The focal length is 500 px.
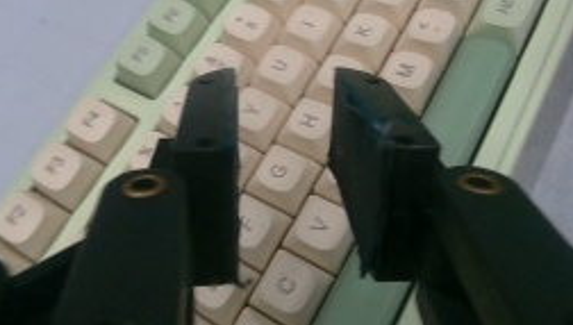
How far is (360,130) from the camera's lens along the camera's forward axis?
9.5 centimetres

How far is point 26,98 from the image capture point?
222 mm

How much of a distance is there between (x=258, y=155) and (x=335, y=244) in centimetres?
3.8

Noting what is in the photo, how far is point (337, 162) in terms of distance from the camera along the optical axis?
112 millimetres

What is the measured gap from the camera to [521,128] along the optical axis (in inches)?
5.98

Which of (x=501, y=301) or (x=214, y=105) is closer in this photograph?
(x=501, y=301)

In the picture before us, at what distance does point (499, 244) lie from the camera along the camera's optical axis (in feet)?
0.221

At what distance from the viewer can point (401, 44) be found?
164 mm

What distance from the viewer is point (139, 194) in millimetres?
75

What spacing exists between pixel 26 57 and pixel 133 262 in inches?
8.42

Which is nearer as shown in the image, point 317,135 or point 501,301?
point 501,301

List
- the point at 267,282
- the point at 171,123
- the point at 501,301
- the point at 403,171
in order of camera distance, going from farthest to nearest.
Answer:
the point at 171,123 → the point at 267,282 → the point at 403,171 → the point at 501,301

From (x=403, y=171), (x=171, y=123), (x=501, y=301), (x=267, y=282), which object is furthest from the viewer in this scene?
(x=171, y=123)

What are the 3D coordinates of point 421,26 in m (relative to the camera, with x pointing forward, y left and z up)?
(0.162, -0.044, 0.045)

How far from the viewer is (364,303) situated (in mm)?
131

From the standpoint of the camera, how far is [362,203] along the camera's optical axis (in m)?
0.094

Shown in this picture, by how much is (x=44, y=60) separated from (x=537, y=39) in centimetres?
21.0

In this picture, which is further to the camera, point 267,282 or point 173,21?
point 173,21

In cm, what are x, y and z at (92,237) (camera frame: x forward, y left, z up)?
(6.6, 2.6, -1.0)

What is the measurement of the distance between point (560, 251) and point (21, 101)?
226 millimetres

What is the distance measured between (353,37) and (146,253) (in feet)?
0.397

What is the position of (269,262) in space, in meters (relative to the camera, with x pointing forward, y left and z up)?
(0.142, 0.005, -0.028)

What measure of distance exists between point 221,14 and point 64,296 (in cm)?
14.2
